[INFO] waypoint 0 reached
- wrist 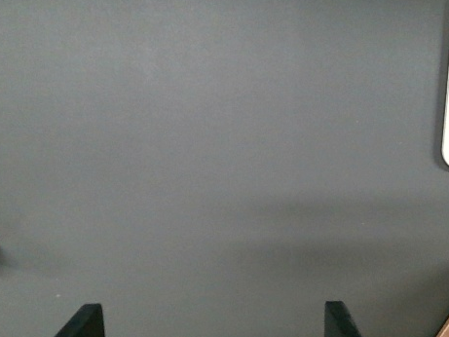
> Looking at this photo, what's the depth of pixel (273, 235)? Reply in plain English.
Relative to the camera, pixel (273, 235) sits at a depth of 23.1in.
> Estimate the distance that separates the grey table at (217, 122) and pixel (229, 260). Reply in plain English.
A string stretched from the grey table at (217, 122) to pixel (229, 260) would measure 8.6in.
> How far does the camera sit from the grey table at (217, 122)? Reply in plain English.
Along the camera's viewing axis, the grey table at (217, 122) is 22.1in out.
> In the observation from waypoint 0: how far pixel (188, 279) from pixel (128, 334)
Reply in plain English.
Pixel (188, 279) and pixel (128, 334) sit about 5.7in from each other.
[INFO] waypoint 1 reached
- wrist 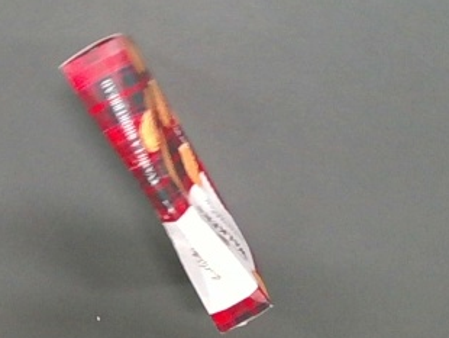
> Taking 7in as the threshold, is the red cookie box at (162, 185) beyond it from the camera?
Yes
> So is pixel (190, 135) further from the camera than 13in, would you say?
Yes
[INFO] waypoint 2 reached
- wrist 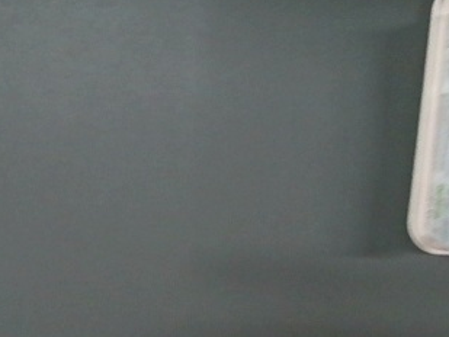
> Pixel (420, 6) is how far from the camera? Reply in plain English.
Pixel (420, 6) is at a depth of 22.6in.
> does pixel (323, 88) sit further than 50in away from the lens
No
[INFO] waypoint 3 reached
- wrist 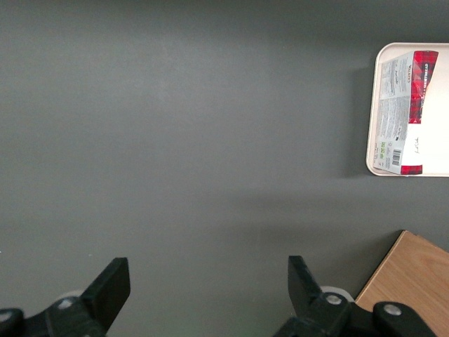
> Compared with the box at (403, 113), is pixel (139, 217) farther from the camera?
Yes
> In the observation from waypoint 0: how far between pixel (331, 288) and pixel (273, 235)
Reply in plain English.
The segment joining pixel (331, 288) and pixel (273, 235) has a length of 5.3in.
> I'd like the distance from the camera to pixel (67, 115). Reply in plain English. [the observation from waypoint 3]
Pixel (67, 115) has a depth from the camera of 22.2in.
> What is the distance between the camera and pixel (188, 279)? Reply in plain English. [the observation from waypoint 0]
Along the camera's viewing axis, pixel (188, 279) is 23.9in out.
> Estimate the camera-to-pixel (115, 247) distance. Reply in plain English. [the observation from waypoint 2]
From where the picture was taken, pixel (115, 247) is about 23.1in away.
